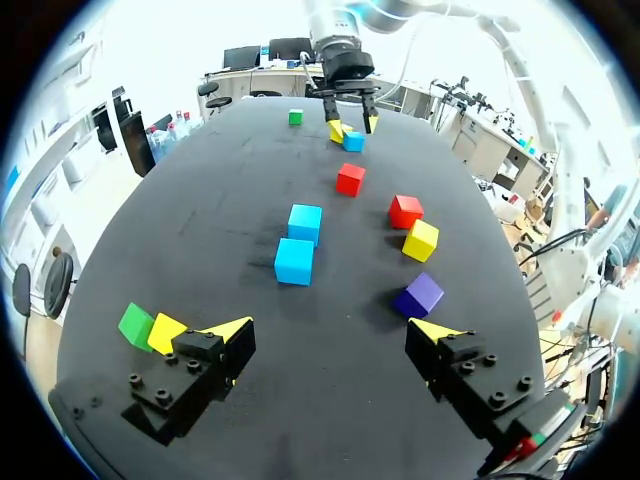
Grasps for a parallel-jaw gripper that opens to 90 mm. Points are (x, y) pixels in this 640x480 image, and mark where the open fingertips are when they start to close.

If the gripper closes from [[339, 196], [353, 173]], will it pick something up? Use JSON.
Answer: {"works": true}

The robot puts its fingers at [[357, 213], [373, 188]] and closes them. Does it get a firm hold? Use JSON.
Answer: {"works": false, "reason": "misses"}

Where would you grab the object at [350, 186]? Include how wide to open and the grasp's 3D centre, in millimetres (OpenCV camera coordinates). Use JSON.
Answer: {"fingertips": [[332, 179], [367, 190]], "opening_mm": 53, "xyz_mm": [28, -83, 284]}

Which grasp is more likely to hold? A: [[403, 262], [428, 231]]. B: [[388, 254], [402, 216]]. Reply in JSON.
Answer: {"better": "A", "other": "slips"}

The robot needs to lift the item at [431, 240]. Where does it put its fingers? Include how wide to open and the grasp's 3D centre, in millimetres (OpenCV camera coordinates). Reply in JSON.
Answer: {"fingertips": [[396, 235], [436, 254]], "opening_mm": 54, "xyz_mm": [100, 1, 229]}

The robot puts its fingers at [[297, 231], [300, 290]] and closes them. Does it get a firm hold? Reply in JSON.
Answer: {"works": false, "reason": "blocked"}

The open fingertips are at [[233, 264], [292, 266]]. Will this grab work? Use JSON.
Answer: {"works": false, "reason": "finger_hits_object"}

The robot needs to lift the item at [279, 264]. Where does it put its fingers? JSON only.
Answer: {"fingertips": [[267, 265], [322, 270]]}

